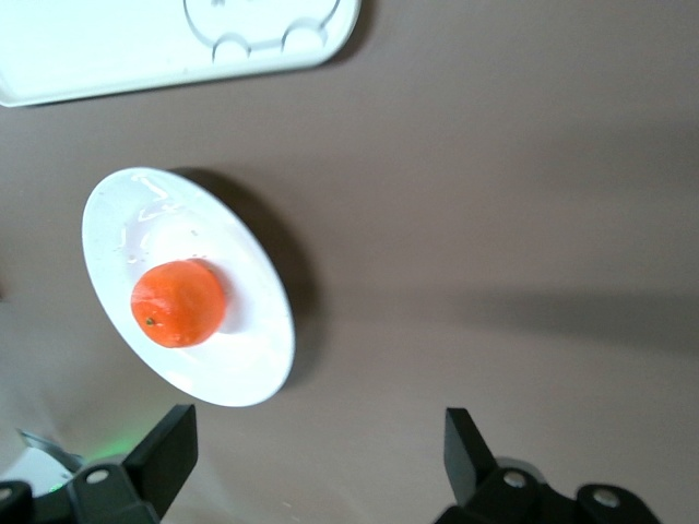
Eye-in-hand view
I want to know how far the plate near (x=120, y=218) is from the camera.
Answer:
353 mm.
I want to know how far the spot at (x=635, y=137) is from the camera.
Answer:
203 mm.
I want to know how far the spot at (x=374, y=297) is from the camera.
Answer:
307 mm.
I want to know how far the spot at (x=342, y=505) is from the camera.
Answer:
430 mm.
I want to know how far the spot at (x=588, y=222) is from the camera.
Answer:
227 mm.
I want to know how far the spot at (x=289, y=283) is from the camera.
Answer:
336 mm.
